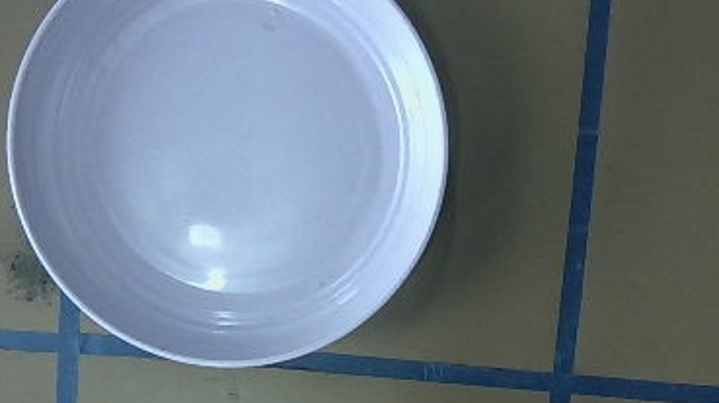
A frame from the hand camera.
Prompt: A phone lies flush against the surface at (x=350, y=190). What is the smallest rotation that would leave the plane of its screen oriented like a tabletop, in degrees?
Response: 3

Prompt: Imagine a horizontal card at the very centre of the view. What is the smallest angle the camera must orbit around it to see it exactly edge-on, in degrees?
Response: 88

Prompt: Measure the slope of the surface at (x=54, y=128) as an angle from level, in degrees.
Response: 31

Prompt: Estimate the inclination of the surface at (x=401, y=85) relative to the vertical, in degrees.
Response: 53

